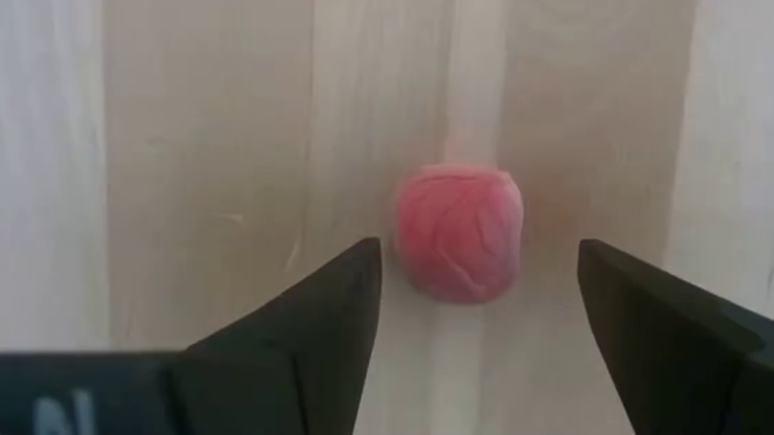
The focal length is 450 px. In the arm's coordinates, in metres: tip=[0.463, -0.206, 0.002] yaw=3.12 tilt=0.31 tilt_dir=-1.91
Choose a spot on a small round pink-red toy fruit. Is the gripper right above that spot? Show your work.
Small round pink-red toy fruit: pixel (459, 232)
Going straight down, the gripper lands at: (472, 262)
Offset right in the image ≈ -0.004 m
Offset up in the image ≈ 0.008 m
Image right, in the arm's axes = (cos(yaw), sin(yaw)) = (cos(3.12), sin(3.12)) = (-1.000, 0.022)
Image up, in the arm's axes = (-sin(yaw), cos(yaw)) = (-0.022, -1.000)
Move = offset right × image right + offset up × image up = -0.004 × (-1.000, 0.022) + 0.008 × (-0.022, -1.000) = (0.004, -0.008) m
New position = tip + move = (0.463, -0.206) + (0.004, -0.008) = (0.467, -0.214) m
Distance to move = √(0.004² + (-0.008)²) = 0.009 m
Lined up (within 0.02 m)? 0.009 < 0.02, so yes
